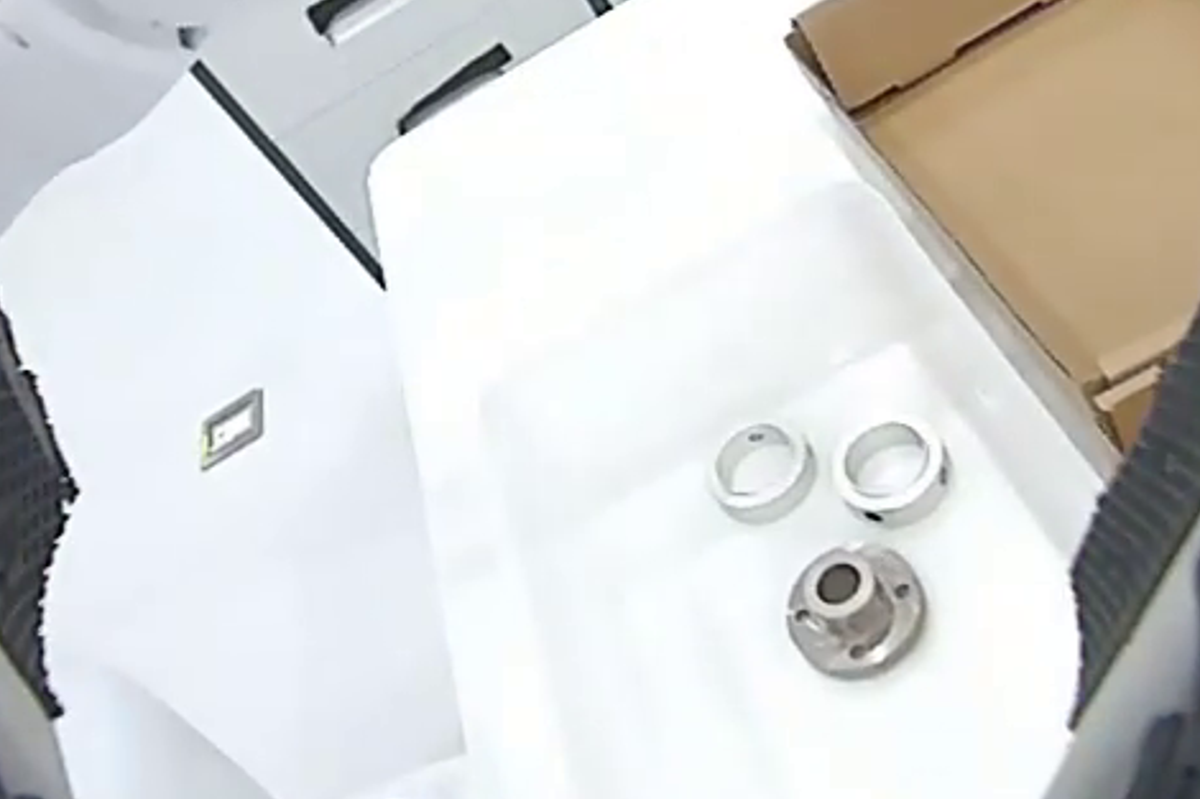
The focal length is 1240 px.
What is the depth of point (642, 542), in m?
0.568
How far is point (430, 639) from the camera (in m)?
1.394
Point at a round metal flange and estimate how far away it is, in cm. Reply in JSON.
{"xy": [861, 598], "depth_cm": 47.3}
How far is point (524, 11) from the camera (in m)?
1.171
